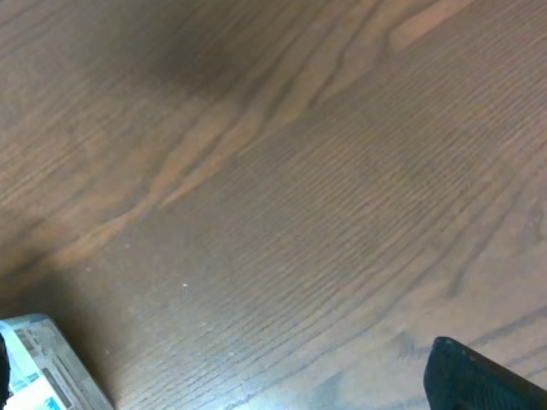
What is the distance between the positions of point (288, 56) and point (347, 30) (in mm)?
51

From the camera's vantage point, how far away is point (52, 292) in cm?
32.3

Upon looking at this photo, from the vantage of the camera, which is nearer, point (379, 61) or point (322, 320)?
point (322, 320)

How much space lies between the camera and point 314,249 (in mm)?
333

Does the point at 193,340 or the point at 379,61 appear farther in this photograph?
the point at 379,61

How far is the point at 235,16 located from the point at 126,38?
93 mm

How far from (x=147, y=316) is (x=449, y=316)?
22.9 centimetres

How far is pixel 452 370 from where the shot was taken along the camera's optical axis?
9.1 centimetres

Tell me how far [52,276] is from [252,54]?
0.246 metres

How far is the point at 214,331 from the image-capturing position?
324mm

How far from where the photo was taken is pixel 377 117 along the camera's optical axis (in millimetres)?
346

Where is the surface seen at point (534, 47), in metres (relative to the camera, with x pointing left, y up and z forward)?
(-0.199, 0.121, 0.356)

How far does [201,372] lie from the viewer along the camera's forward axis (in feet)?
1.051

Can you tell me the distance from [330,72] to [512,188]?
0.163 metres

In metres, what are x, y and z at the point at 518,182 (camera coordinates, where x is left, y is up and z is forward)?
(-0.182, 0.016, 0.343)

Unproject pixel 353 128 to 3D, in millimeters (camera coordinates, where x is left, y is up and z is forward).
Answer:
(-61, 60, 345)

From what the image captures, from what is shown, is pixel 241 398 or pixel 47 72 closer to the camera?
pixel 241 398

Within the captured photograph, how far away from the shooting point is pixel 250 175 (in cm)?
33.8

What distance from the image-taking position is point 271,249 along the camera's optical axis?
0.332 meters

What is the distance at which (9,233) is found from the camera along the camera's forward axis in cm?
32.7

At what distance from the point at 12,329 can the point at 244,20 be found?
0.293 meters
